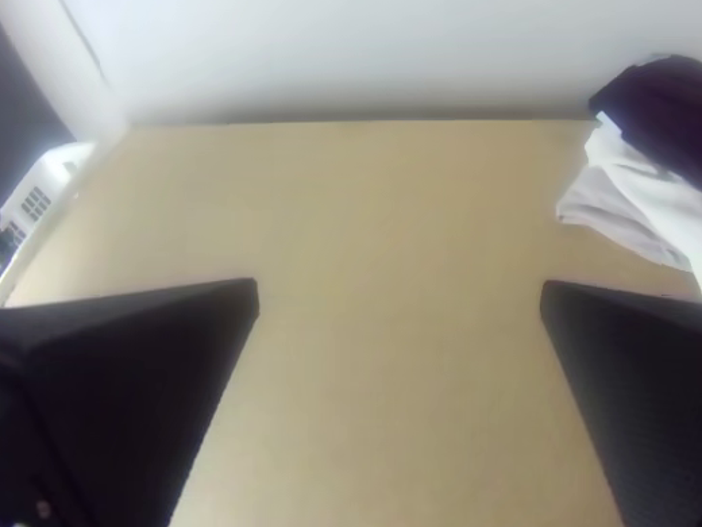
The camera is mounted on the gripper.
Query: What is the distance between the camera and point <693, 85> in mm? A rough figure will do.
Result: 342 millimetres
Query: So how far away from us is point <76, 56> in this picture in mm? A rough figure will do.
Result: 1198 millimetres
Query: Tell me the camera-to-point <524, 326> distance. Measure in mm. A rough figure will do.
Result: 409 millimetres
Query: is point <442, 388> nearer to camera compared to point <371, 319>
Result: Yes
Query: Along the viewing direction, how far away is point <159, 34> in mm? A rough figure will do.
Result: 968 millimetres
